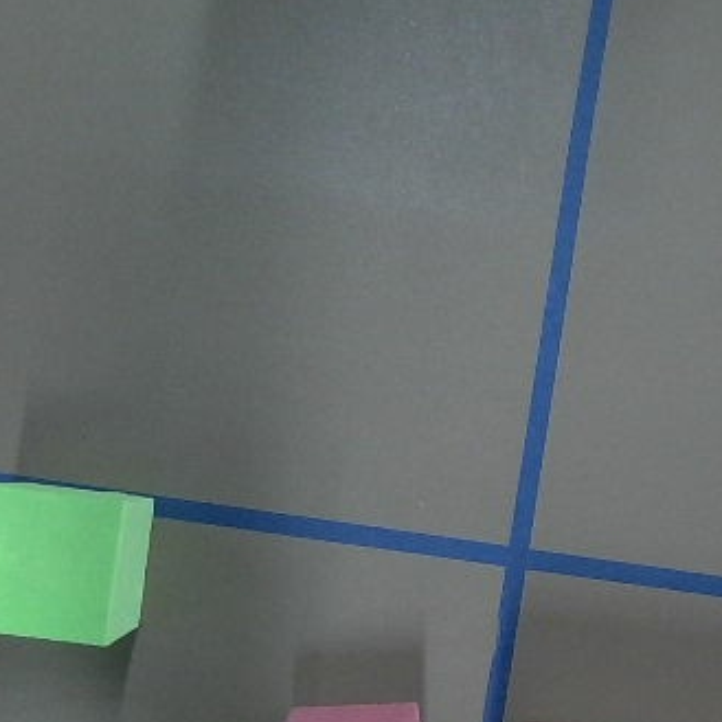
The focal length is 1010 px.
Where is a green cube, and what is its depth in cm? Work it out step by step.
Pixel: (55, 565)
Edges: (47, 637), (64, 489)
Span in pixels = sqrt((64 - 47)^2 + (637 - 489)^2) = 149 px
Actual span: about 6.1 cm
Depth = focal length * actual span / span in pixels = 1010 * 6.1 / 149 = 41.3 cm
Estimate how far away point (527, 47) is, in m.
0.492
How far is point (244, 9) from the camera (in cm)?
48.3
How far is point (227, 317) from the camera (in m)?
0.480
